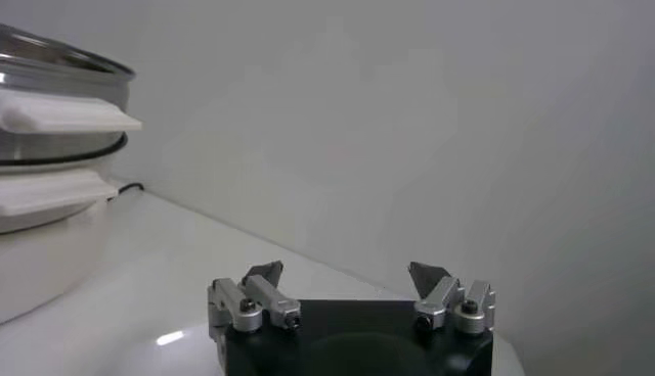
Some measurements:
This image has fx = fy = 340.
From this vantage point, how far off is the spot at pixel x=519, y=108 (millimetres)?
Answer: I'd say 419 millimetres.
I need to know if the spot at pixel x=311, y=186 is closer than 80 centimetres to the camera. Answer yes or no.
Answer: Yes
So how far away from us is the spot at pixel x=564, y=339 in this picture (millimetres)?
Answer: Approximately 456 millimetres.
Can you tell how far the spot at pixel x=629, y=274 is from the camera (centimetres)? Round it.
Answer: Estimated at 42 centimetres.
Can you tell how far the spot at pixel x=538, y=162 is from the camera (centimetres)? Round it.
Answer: That's 42 centimetres.
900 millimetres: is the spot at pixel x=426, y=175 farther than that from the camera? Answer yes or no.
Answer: No
